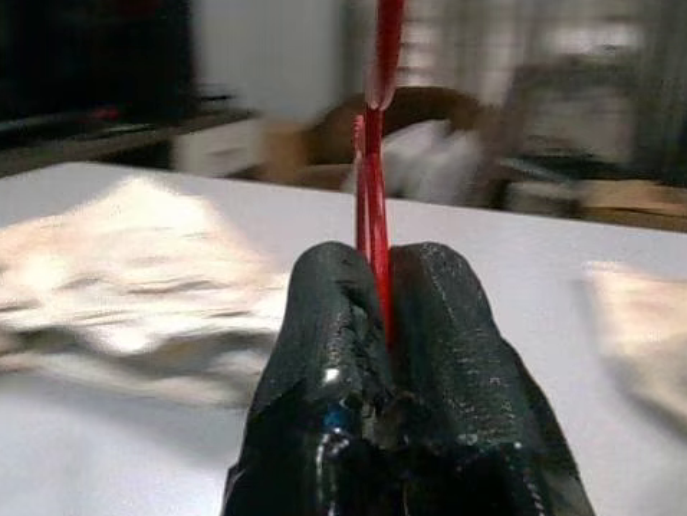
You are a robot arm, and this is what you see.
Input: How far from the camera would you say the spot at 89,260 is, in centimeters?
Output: 50.0 cm
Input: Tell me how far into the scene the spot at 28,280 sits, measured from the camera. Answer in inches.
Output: 17.8 in
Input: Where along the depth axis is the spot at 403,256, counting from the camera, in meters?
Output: 0.092 m
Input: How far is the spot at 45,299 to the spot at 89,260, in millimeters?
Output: 69 mm
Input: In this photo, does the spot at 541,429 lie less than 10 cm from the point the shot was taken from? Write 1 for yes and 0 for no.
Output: 1
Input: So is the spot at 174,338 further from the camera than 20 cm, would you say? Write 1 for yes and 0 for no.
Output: 1
